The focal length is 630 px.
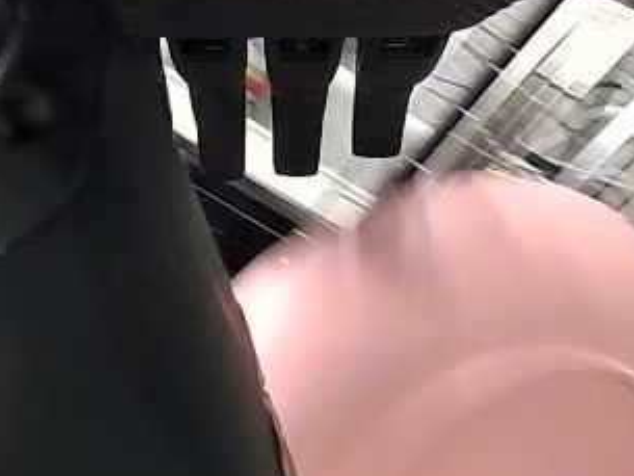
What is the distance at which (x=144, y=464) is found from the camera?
7.0cm

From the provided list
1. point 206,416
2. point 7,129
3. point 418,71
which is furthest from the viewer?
point 418,71

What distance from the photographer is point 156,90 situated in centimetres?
6.2

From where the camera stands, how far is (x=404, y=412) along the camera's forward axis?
153mm

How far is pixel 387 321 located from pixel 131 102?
0.308 ft

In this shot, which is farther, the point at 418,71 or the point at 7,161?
the point at 418,71

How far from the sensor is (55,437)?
2.54 inches

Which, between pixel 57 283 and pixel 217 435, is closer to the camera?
pixel 57 283

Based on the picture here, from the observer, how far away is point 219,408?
75 mm

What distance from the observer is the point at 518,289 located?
0.154m

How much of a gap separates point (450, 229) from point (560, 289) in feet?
0.119

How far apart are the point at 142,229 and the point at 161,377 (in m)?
0.017

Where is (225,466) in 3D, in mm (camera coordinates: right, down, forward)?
(-12, 28, 78)

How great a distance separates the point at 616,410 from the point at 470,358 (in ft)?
0.143

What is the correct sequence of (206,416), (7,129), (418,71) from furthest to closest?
(418,71)
(206,416)
(7,129)

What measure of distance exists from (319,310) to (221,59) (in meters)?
0.057

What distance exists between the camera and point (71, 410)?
0.063 meters

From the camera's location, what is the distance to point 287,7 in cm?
6.2

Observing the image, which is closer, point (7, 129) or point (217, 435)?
point (7, 129)

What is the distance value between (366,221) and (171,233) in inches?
3.30

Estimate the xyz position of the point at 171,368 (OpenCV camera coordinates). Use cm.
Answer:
(-1.6, 1.4, 6.7)

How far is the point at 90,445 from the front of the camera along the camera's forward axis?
0.218ft

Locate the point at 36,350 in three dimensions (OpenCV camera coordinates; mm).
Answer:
(-27, 11, 58)
